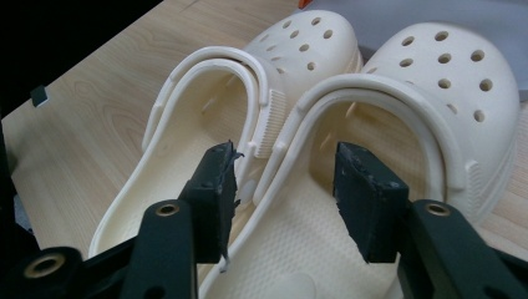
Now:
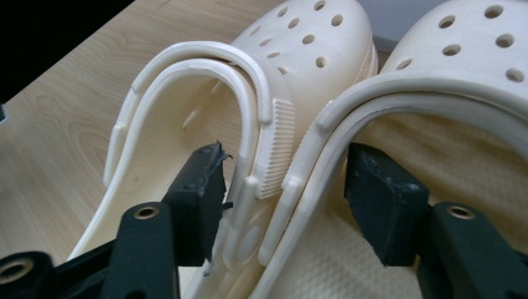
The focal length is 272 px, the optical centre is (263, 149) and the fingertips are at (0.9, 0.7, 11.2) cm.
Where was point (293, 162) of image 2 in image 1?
[280, 132]
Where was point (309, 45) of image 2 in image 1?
[304, 52]
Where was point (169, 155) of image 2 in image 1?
[190, 131]
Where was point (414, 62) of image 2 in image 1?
[378, 70]
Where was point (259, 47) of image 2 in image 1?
[266, 52]
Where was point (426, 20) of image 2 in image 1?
[394, 39]
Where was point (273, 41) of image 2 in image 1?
[277, 48]
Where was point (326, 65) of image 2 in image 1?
[315, 68]
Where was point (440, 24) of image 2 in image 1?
[403, 42]
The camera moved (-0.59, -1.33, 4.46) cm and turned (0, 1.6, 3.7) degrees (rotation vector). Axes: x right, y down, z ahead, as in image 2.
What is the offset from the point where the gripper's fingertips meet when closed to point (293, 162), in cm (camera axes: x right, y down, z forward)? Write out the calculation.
Match in image 1: (280, 132)
Lens distortion: small
With the camera's turn undone = (280, 132) rotated by (0, -1.6, -3.7) degrees = (271, 131)
Parallax in y = 131 − 162 = -31 px
Pixels from centre = 131 − 149 = -18 px
Depth = (focal length × move down − pixels from centre × move ahead) ÷ parallax = (272 × (-1.33) − (-18) × 4.46) ÷ (-31) = (-361.76 − (-80.28)) ÷ (-31) = -281.48 ÷ (-31) = 9.1 cm
Right of the camera = (x − centre x) × depth ÷ focal length = (293 − 263) × 9.1 ÷ 272 = 1.0 cm
Down from the camera = (y − centre y) × depth ÷ focal length = (162 − 149) × 9.1 ÷ 272 = 0.4 cm
From the fingertips = (right, down, depth) − fingertips = (1.0, 0.4, 9.1) − (0.9, 0.7, 11.2) = (0.1, -0.3, -2.1) cm
Between the fingers? yes
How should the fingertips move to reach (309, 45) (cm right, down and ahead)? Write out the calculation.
Match in image 1: (304, 52)
Lens distortion: small
With the camera's turn undone = (304, 52) rotated by (0, -1.6, -3.7) degrees = (290, 50)
Parallax in x = 290 − 309 = -19 px
Pixels from centre = 290 − 263 = 27 px
Depth = (focal length × move right − pixels from centre × move ahead) ÷ parallax = (272 × (-0.59) − 27 × 4.46) ÷ (-19) = (-160.48 − 120.42) ÷ (-19) = -280.9 ÷ (-19) = 14.8 cm
Right of the camera = (x − centre x) × depth ÷ focal length = (309 − 263) × 14.8 ÷ 272 = 2.5 cm
Down from the camera = (y − centre y) × depth ÷ focal length = (45 − 149) × 14.8 ÷ 272 = -5.7 cm
From the fingertips = (right, down, depth) − fingertips = (2.5, -5.7, 14.8) − (0.9, 0.7, 11.2) = (1.6, -6.4, 3.6) cm
Between the fingers? no
